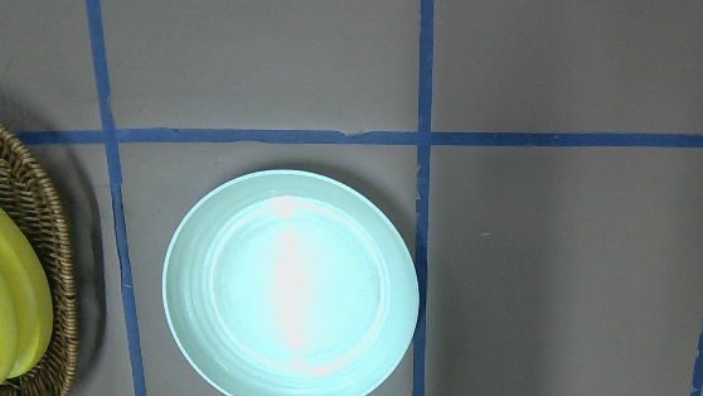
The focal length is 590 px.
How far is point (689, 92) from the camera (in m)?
0.44
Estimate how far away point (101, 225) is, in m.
0.46
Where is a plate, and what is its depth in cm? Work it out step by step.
Pixel: (292, 299)
Edges: (165, 264), (416, 318)
Apparent span = √((416 - 165)² + (318 - 264)²) = 257 px
Physical span ≈ 19.7 cm
Depth = focal length · physical span / apparent span = 590 · 19.7 / 257 = 45.2 cm
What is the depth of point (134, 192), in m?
0.46
